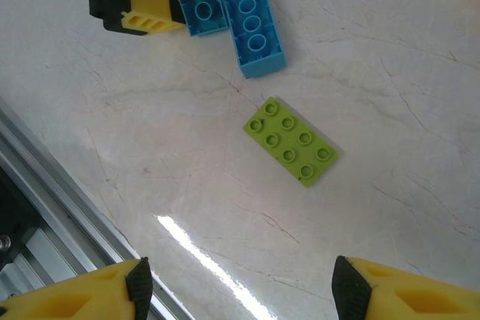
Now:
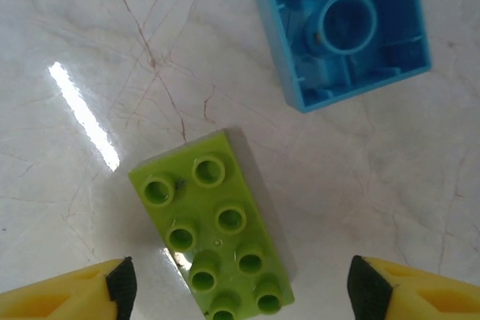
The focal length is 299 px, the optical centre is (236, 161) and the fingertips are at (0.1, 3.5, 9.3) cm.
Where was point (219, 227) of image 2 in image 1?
[284, 127]
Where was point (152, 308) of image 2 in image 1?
[277, 199]
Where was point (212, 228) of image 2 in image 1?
[282, 130]
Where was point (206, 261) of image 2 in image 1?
[286, 145]
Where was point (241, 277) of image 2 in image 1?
[305, 148]
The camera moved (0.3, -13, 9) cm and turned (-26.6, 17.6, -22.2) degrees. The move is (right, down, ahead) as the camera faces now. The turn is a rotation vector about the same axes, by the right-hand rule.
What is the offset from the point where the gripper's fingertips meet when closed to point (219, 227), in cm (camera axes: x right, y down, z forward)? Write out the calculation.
Match in image 1: (284, 127)
Lens distortion: small
Corrected for the turn = (284, 127) rotated by (26.6, -17.6, 22.2) degrees = (233, -23)
Parallax in y = -23 - 227 = -250 px
Pixels from centre = -23 - 161 = -184 px
Depth = (focal length × move down - pixels from centre × move ahead) / parallax = (299 × (-13) - (-184) × 9) / (-250) = (-3887 - (-1656)) / (-250) = -2231 / (-250) = 8.9 cm
Right of the camera = (x - centre x) × depth / focal length = (219 - 236) × 8.9 / 299 = -0.5 cm
Down from the camera = (y - centre y) × depth / focal length = (227 - 161) × 8.9 / 299 = 2.0 cm
Offset = (right, down, depth) - fingertips = (-0.5, 2.0, 8.9) - (0.1, 3.5, 9.3) = (-0.6, -1.5, -0.4) cm
Is that point where the fingertips would close? maybe
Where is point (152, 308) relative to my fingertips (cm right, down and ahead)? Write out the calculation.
Match in image 1: (277, 199)
Lens distortion: small
Corrected for the turn = (277, 199) rotated by (26.6, -17.6, 22.2) degrees = (195, 53)
Parallax in y = 53 - 308 = -255 px
Pixels from centre = 53 - 161 = -108 px
Depth = (focal length × move down - pixels from centre × move ahead) / parallax = (299 × (-13) - (-108) × 9) / (-255) = (-3887 - (-972)) / (-255) = -2915 / (-255) = 11.4 cm
Right of the camera = (x - centre x) × depth / focal length = (152 - 236) × 11.4 / 299 = -3.2 cm
Down from the camera = (y - centre y) × depth / focal length = (308 - 161) × 11.4 / 299 = 5.6 cm
Offset = (right, down, depth) - fingertips = (-3.2, 5.6, 11.4) - (0.1, 3.5, 9.3) = (-3.3, 2.1, 2.1) cm
Is that point where the fingertips would close? no
